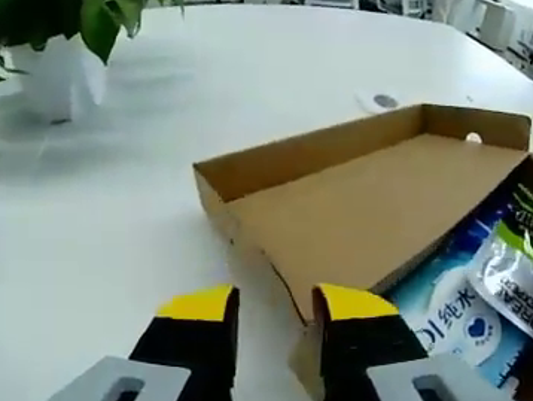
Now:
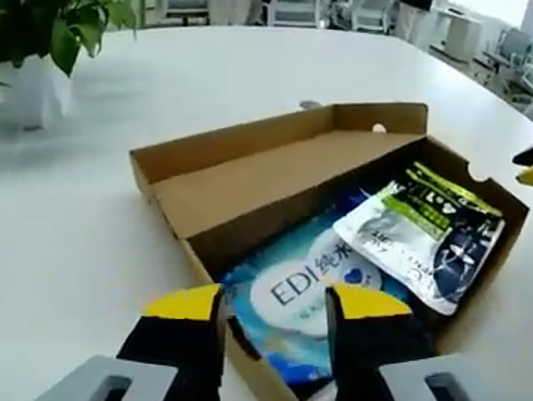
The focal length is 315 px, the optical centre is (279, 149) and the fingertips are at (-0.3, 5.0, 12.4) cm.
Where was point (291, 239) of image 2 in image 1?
[410, 285]
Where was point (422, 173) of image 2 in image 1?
[527, 198]
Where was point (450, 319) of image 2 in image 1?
out of view
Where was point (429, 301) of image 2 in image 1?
out of view
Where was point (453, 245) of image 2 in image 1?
out of view
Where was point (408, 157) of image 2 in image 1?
[514, 178]
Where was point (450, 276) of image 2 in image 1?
out of view
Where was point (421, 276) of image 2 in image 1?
out of view
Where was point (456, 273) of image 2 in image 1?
out of view
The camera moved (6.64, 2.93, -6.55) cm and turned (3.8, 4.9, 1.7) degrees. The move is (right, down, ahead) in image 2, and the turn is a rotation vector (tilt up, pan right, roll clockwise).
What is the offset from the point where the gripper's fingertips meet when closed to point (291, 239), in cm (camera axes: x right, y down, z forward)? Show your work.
In image 1: (410, 285)
Lens distortion: too large to triangulate
Estimated depth ≈ 25.1 cm
Right of the camera = (x − centre x) × depth ÷ focal length = (291 − 279) × 25.1 ÷ 315 = 1.0 cm
Down from the camera = (y − centre y) × depth ÷ focal length = (239 − 149) × 25.1 ÷ 315 = 7.2 cm
From the fingertips = (right, down, depth) − fingertips = (1.0, 7.2, 25.1) − (-0.3, 5.0, 12.4) = (1.3, 2.2, 12.7) cm
If I closed now, would that point be between the fingertips? no
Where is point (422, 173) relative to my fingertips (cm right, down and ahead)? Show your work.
In image 1: (527, 198)
Lens distortion: too large to triangulate
Estimated depth ≈ 31.6 cm
Right of the camera ≈ 15.4 cm
Down from the camera ≈ 2.6 cm
From the fingertips = (right, down, depth) − fingertips = (15.4, 2.6, 31.6) − (-0.3, 5.0, 12.4) = (15.7, -2.4, 19.2) cm
If I closed now, would that point be between the fingertips? no
